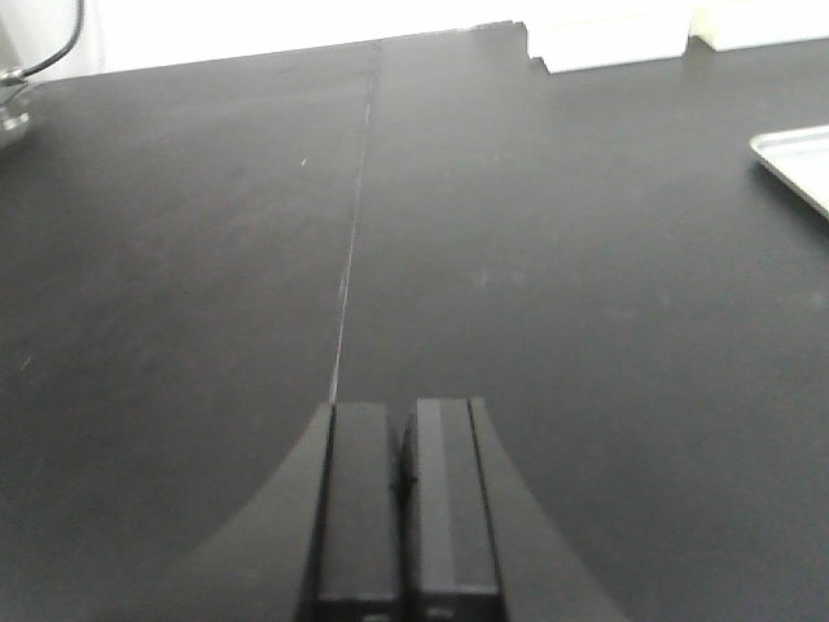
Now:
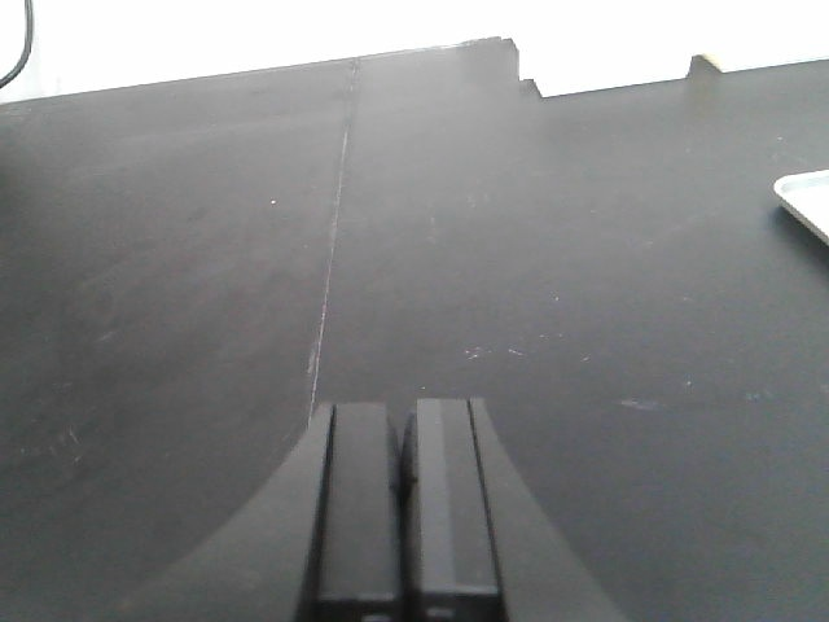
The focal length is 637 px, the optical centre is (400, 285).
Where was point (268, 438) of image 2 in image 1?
[306, 340]
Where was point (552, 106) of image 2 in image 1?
[559, 81]
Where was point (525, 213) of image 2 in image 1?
[530, 169]
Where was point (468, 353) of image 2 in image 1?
[476, 277]
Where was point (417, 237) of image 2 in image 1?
[433, 189]
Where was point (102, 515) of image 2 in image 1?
[171, 394]
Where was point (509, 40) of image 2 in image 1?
[520, 23]
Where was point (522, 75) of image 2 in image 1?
[531, 54]
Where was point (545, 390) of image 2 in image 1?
[541, 304]
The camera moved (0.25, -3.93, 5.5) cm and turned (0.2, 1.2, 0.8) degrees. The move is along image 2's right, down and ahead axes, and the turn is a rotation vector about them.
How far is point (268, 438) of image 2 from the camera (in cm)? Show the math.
Match in image 1: (306, 340)
Lens distortion: small
Without the rotation = (306, 340) rotated by (-0.2, -1.2, -0.8) degrees = (293, 344)
Parallax in y = 344 - 438 = -94 px
Pixels from centre = 344 - 285 = 59 px
Depth = (focal length * move down - pixels from centre * move ahead) / parallax = (637 * (-3.93) - 59 * 5.5) / (-94) = (-2503.41 - 324.5) / (-94) = -2827.91 / (-94) = 30.1 cm
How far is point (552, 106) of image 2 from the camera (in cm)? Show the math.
Match in image 1: (559, 81)
Lens distortion: small
Without the rotation = (559, 81) rotated by (-0.2, -1.2, -0.8) degrees = (542, 82)
Parallax in y = 82 - 106 = -24 px
Pixels from centre = 82 - 285 = -203 px
Depth = (focal length * move down - pixels from centre * move ahead) / parallax = (637 * (-3.93) - (-203) * 5.5) / (-24) = (-2503.41 - (-1116.5)) / (-24) = -1386.91 / (-24) = 57.8 cm
